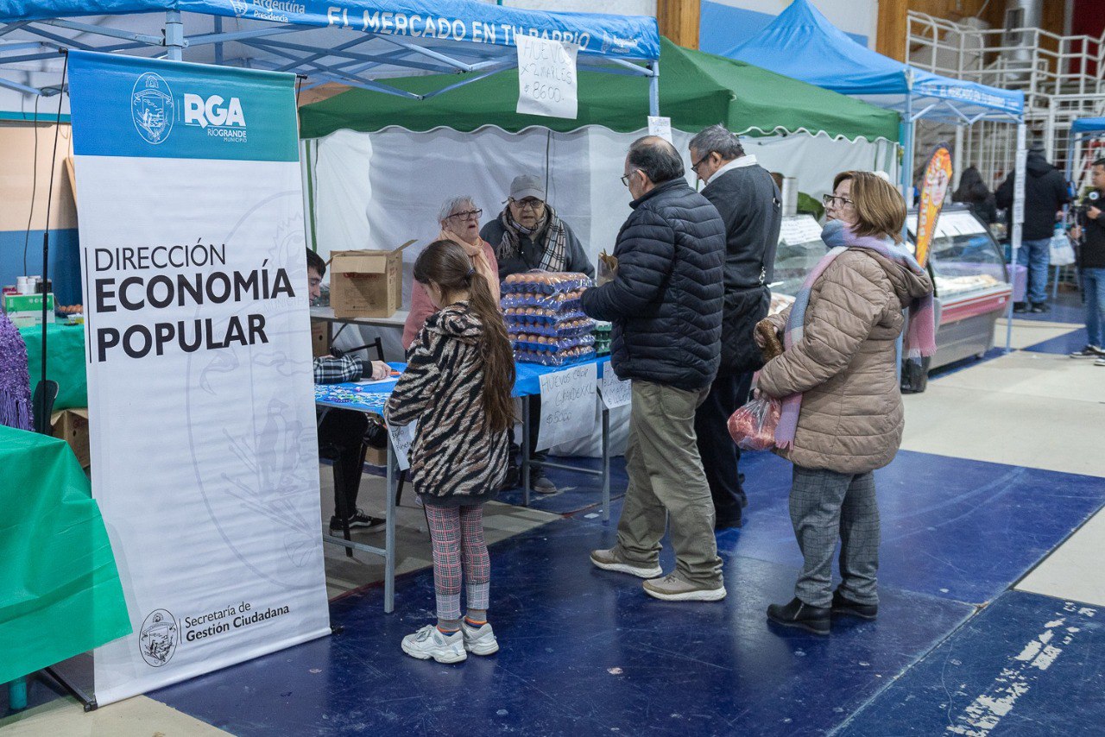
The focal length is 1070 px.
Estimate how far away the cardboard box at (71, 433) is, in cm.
534.0
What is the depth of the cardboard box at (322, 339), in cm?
673.8
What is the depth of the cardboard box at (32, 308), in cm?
552.7
